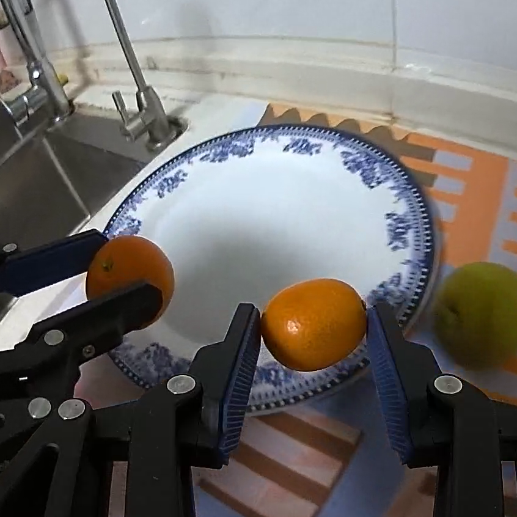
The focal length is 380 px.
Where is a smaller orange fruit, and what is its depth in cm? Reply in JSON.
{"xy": [312, 325], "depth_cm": 11.2}
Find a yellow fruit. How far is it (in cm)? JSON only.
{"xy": [485, 308], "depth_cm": 13.8}
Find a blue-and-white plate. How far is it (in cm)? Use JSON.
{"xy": [254, 212], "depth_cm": 24.8}
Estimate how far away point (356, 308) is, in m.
0.118
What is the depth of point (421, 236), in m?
0.204
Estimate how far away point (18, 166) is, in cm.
41.2
